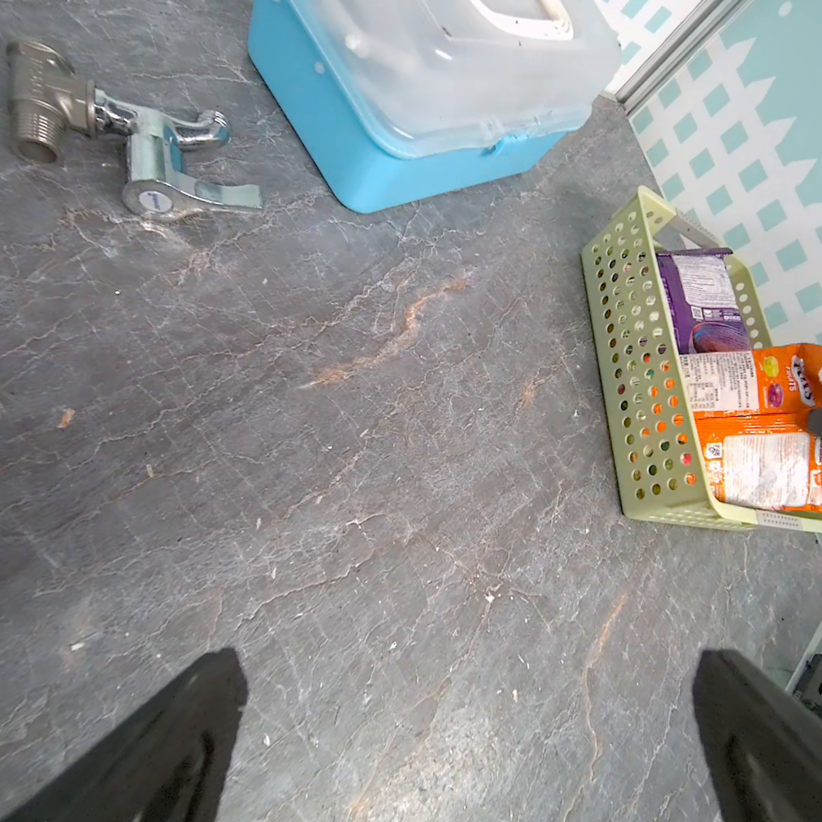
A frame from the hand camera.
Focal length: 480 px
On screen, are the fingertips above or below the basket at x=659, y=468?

Below

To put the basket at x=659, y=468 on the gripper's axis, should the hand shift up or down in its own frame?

Down

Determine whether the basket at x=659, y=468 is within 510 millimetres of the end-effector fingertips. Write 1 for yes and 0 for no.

1

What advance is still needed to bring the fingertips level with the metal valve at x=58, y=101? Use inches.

~8.3 inches

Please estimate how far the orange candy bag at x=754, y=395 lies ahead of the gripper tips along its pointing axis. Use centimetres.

~29.0 centimetres

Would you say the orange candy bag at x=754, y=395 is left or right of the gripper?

Right

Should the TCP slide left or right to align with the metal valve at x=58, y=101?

Left

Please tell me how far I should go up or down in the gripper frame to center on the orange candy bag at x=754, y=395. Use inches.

3.0 inches down

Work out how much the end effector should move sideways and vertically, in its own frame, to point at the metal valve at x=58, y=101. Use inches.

7.7 inches left, then 4.3 inches up

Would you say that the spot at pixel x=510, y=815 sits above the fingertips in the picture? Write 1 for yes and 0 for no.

0

